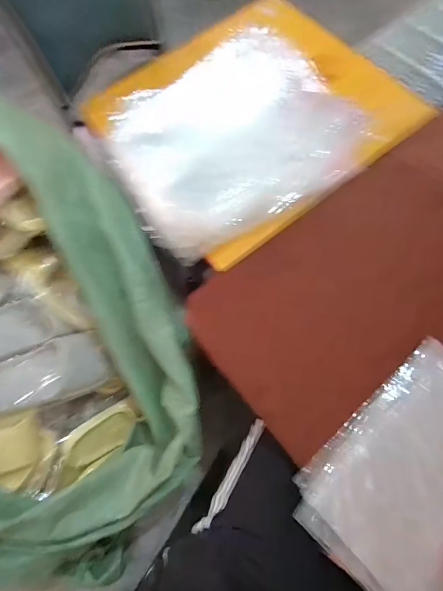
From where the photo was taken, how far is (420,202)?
592mm

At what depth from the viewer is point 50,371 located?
0.628 metres

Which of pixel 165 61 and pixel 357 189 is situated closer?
pixel 357 189

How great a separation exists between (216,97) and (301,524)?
761mm

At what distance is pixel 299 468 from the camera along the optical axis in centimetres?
46.3

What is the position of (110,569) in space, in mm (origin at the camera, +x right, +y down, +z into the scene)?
(-273, 677, 829)

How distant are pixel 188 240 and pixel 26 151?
30.6 cm

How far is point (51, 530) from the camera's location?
514 mm

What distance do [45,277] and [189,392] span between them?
36.1 centimetres

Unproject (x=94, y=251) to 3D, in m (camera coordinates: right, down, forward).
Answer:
(-0.224, -0.077, 0.590)

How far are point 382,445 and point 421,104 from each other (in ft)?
2.371

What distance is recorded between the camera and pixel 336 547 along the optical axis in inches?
16.76

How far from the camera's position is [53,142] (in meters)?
0.585

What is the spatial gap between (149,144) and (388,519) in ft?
2.266

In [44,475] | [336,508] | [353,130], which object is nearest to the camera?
[336,508]

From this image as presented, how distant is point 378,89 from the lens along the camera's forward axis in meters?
0.781

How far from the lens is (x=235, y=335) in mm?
621

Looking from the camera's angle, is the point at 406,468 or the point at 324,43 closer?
the point at 406,468

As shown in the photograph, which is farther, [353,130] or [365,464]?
[353,130]

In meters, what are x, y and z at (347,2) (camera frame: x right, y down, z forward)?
(0.485, -1.129, 1.295)

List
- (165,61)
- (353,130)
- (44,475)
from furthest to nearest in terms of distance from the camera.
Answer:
(165,61), (44,475), (353,130)

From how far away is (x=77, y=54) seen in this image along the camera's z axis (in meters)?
0.727

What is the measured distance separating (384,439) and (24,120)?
737 mm
